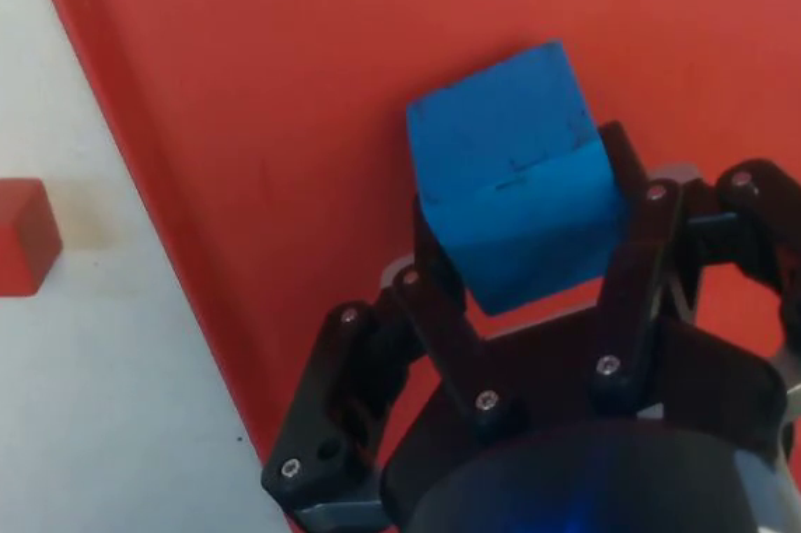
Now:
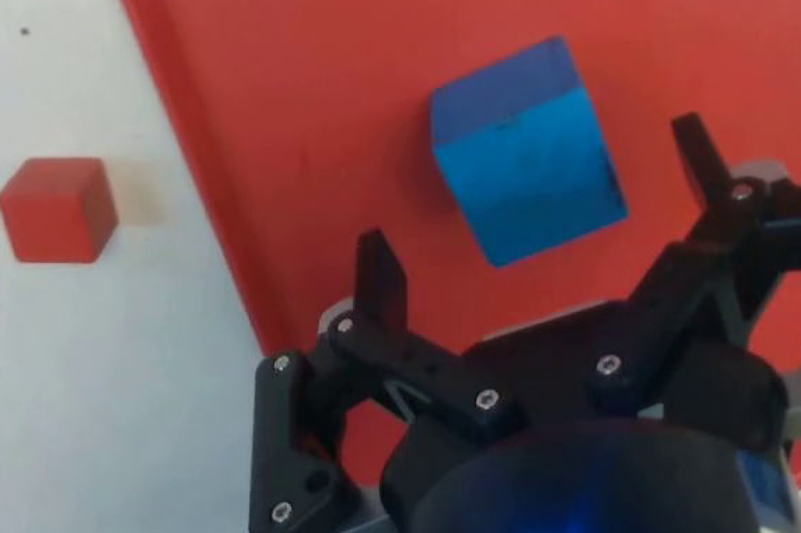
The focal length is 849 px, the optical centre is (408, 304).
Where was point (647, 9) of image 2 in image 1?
[637, 8]
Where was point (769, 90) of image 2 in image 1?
[768, 94]
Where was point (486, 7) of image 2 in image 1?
[461, 9]
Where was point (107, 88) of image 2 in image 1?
[43, 102]
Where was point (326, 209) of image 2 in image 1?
[291, 229]
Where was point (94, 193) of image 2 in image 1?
[32, 218]
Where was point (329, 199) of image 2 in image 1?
[294, 218]
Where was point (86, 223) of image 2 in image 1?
[23, 252]
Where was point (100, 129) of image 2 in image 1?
[37, 147]
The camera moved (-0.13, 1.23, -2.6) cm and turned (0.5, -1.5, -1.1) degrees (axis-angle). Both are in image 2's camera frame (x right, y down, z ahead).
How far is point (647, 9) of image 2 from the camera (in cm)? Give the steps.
Match in image 1: (637, 8)
Lens distortion: small
With the camera's turn undone = (637, 8) rotated by (-0.5, 1.5, 1.1) degrees = (666, 19)
Parallax in x = 666 - 647 = 19 px
Pixels from centre = 666 - 408 = 258 px
Depth = (focal length · move right - pixels from centre · move ahead) / parallax = (849 · (-0.13) - 258 · (-2.6)) / 19 = (-110.37 - (-670.8)) / 19 = 560.43 / 19 = 29.5 cm
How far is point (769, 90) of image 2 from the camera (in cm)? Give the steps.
Match in image 1: (768, 94)
Lens distortion: small
With the camera's turn undone = (768, 94) rotated by (-0.5, 1.5, 1.1) degrees = (798, 107)
Parallax in x = 798 - 769 = 29 px
Pixels from centre = 798 - 408 = 390 px
Depth = (focal length · move right - pixels from centre · move ahead) / parallax = (849 · (-0.13) - 390 · (-2.6)) / 29 = (-110.37 - (-1014)) / 29 = 903.63 / 29 = 31.2 cm
